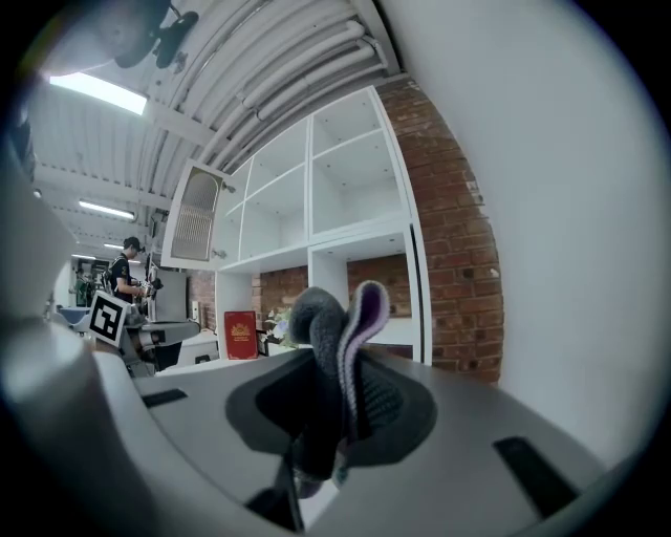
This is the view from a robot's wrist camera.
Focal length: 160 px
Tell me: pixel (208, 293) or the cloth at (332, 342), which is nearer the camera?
cloth at (332, 342)
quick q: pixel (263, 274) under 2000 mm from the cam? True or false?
True
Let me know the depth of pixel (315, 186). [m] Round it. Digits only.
0.50
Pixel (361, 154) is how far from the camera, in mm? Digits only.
487
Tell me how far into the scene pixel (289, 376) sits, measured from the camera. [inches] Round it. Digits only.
3
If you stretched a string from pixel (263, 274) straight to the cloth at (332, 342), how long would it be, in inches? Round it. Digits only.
42
